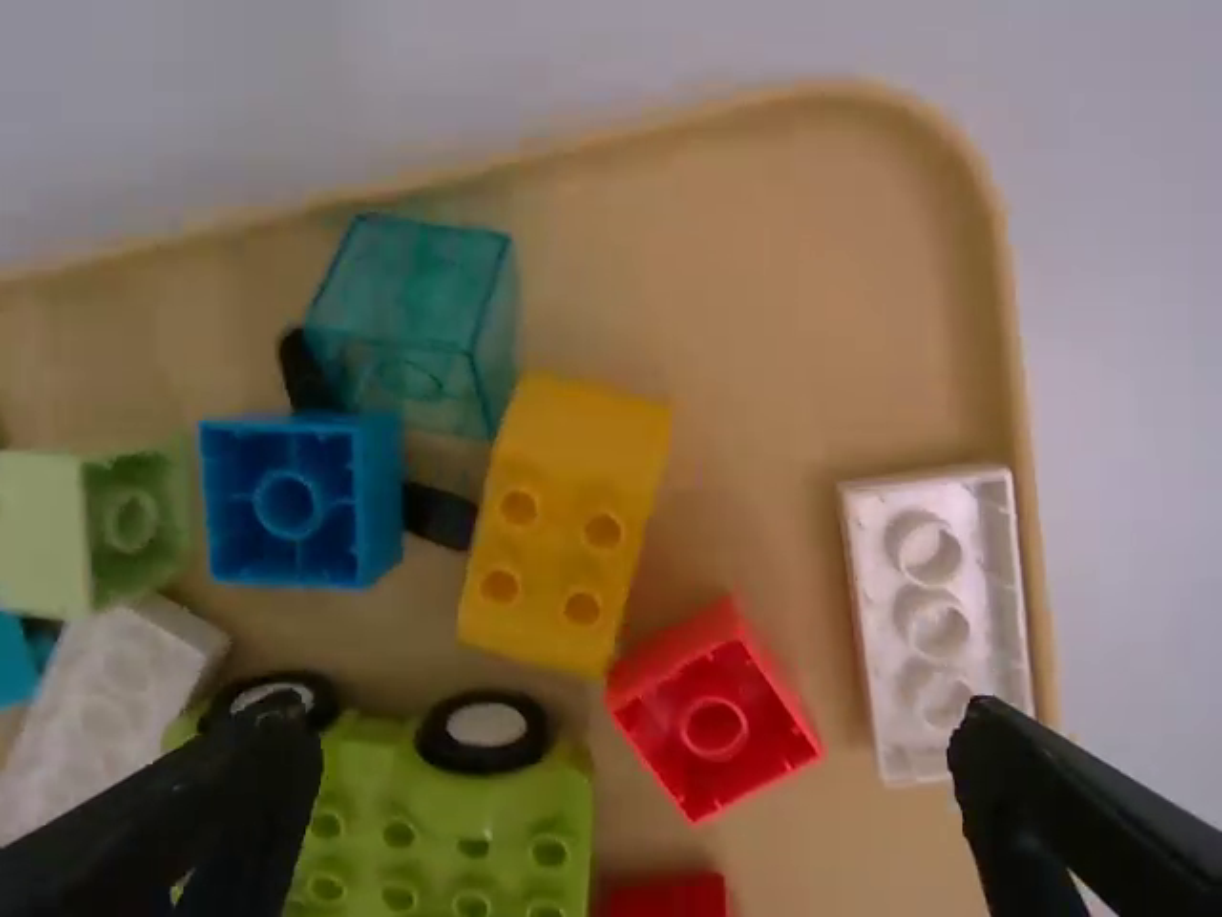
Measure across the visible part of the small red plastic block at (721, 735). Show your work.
Actual span ≈ 3.6 cm
Edge pixels: (658, 637), (756, 790)
Span in the image = √((756 − 658)² + (790 − 637)²) = 182 px
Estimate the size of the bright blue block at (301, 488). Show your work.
Actual span ≈ 3.3 cm
Edge pixels: (301, 415), (301, 587)
Span in the image = 587 − 415 = 172 px
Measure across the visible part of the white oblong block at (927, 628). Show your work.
Actual span ≈ 3.3 cm
Edge pixels: (859, 636), (1026, 617)
Span in the image = √((1026 − 859)² + (636 − 617)²) = 168 px
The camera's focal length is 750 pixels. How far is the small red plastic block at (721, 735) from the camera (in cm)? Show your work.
Depth = focal length × actual span / span in the image = 750 × 3.6 / 182 = 14.8 cm
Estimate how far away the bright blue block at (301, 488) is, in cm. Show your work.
Depth = focal length × actual span / span in the image = 750 × 3.3 / 172 = 14.4 cm
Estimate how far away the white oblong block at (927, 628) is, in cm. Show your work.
Depth = focal length × actual span / span in the image = 750 × 3.3 / 168 = 14.7 cm
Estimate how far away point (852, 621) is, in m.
0.162
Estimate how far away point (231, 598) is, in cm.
17.5
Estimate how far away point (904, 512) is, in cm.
14.8
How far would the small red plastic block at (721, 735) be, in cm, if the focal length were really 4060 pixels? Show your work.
Depth = focal length × actual span / span in the image = 4060 × 3.6 / 182 = 80.3 cm
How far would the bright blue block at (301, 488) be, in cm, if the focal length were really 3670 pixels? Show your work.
Depth = focal length × actual span / span in the image = 3670 × 3.3 / 172 = 70.4 cm
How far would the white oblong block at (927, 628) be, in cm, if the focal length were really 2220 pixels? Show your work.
Depth = focal length × actual span / span in the image = 2220 × 3.3 / 168 = 43.6 cm
